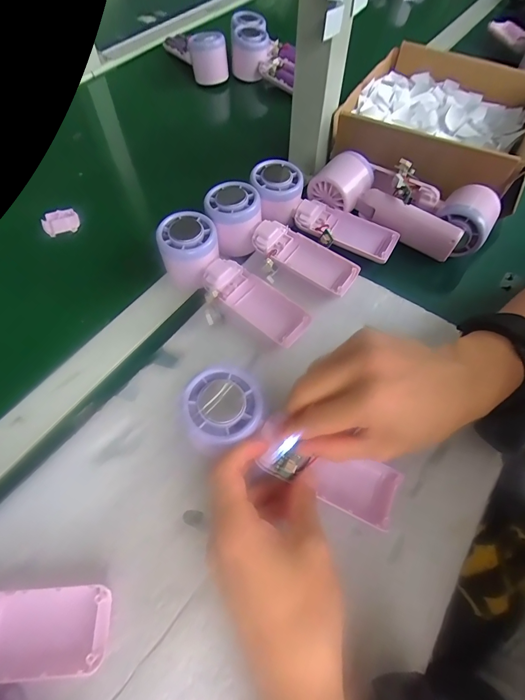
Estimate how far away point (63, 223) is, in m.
0.42
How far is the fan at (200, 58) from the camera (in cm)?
59.8
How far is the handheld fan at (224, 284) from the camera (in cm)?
34.8
